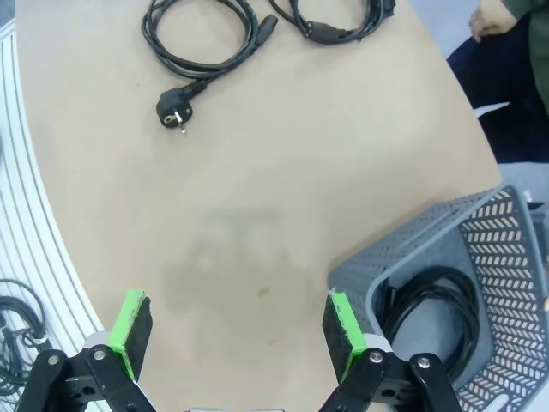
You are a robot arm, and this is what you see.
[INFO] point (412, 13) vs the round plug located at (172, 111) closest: round plug located at (172, 111)
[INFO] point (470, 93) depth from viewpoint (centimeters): 71
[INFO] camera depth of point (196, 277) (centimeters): 33
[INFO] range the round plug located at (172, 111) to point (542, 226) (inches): 58
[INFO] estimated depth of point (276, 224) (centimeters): 34
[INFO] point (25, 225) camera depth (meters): 0.43
